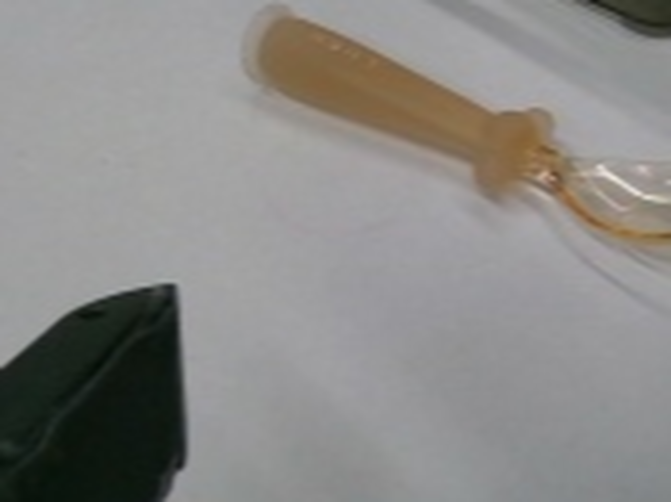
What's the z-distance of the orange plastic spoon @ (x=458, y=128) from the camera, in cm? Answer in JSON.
{"answer_cm": 19.1}
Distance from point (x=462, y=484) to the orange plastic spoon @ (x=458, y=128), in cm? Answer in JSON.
{"answer_cm": 8.5}
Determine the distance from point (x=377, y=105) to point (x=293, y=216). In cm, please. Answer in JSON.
{"answer_cm": 3.5}
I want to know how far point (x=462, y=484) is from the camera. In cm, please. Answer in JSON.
{"answer_cm": 14.1}
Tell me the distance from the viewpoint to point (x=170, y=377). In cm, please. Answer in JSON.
{"answer_cm": 9.3}
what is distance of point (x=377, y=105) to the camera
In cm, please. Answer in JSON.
{"answer_cm": 20.0}
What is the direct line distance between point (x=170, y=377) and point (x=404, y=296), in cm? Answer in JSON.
{"answer_cm": 8.5}
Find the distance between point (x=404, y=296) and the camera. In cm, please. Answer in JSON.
{"answer_cm": 17.1}
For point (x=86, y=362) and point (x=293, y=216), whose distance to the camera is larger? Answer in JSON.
{"answer": "point (x=293, y=216)"}
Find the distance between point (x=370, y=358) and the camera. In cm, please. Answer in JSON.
{"answer_cm": 16.2}
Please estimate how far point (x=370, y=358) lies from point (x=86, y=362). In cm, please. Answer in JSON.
{"answer_cm": 8.9}
